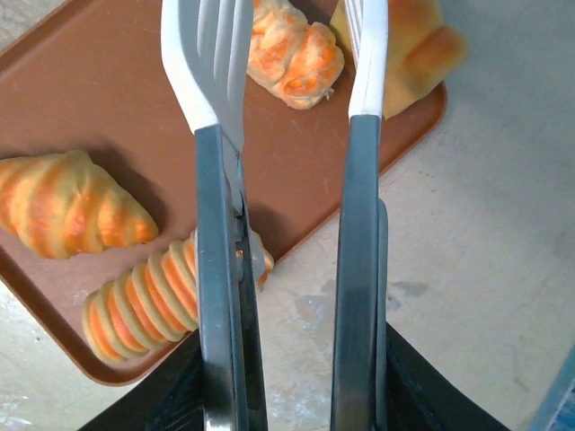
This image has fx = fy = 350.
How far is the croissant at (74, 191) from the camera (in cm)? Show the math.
Physical size ~ 7.5 cm
Edge pixels: (70, 151), (82, 252)
Size in the image = sqrt((82 - 70)**2 + (252 - 151)**2) = 102 px
Depth = focal length * physical size / size in the image = 350 * 7.5 / 102 = 25.7 cm
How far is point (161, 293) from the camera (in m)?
0.247
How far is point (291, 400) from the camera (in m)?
0.300
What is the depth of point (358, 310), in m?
0.071
